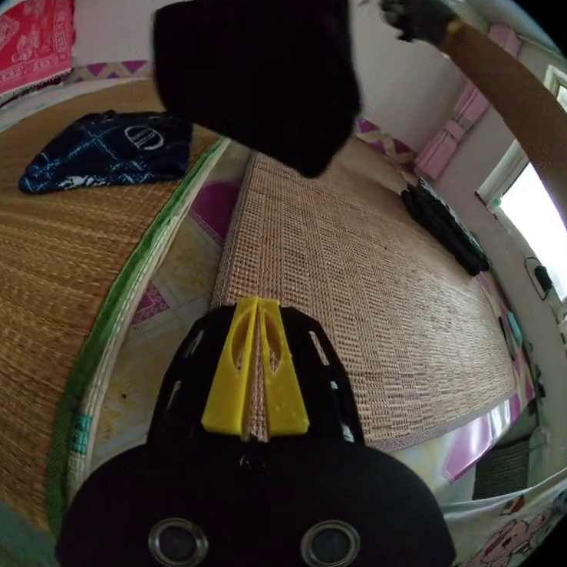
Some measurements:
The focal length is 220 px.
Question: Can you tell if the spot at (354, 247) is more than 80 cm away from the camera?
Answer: Nope.

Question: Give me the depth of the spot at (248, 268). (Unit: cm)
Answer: 25.1 cm.

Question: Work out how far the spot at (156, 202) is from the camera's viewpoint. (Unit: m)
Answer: 0.243 m.

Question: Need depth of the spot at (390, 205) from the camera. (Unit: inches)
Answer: 26.2 in.

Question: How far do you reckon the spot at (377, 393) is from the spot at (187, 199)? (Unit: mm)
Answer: 359 mm.

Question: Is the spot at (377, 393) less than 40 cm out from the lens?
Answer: Yep.

